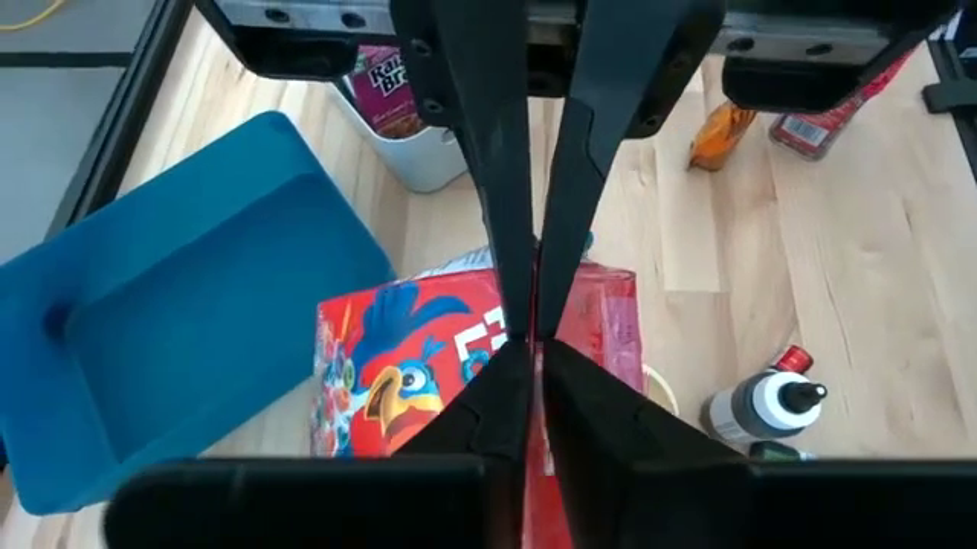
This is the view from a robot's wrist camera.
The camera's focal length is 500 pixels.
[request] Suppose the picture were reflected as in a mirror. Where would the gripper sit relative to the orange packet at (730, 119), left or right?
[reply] right
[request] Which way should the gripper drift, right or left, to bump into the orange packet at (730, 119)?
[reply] right
